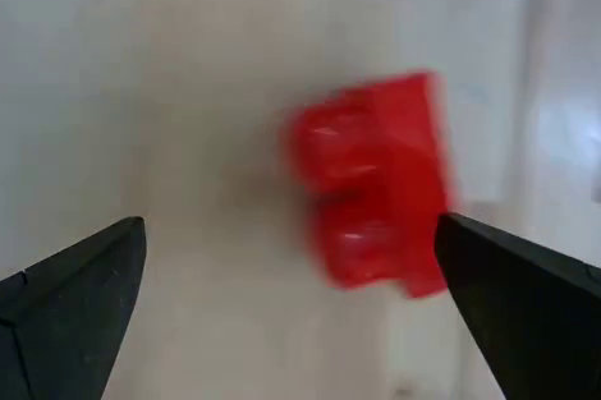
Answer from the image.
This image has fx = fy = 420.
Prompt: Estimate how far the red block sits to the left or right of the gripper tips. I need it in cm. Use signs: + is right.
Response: +2.1

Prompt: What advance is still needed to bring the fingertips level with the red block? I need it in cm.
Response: 1.4

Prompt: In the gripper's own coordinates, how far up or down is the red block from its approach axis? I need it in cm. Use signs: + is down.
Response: -1.0

